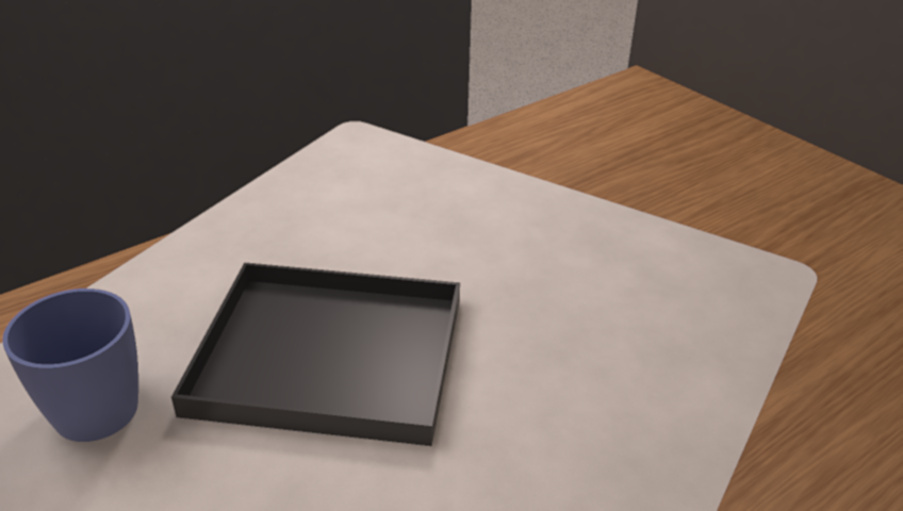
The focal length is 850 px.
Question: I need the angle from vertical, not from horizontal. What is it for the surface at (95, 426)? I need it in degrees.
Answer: 11

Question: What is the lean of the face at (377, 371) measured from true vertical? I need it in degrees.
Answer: 90

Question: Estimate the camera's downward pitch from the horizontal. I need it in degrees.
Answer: 37

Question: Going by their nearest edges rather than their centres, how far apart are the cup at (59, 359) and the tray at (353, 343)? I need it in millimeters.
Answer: 21

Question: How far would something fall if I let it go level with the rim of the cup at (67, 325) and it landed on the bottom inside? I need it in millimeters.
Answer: 67

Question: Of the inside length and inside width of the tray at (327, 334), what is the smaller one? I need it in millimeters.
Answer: 130

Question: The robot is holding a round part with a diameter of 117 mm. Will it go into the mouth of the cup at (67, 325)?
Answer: Nope.

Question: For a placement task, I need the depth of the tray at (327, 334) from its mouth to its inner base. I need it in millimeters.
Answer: 15

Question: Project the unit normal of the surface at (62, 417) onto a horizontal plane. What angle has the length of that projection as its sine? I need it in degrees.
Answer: 80

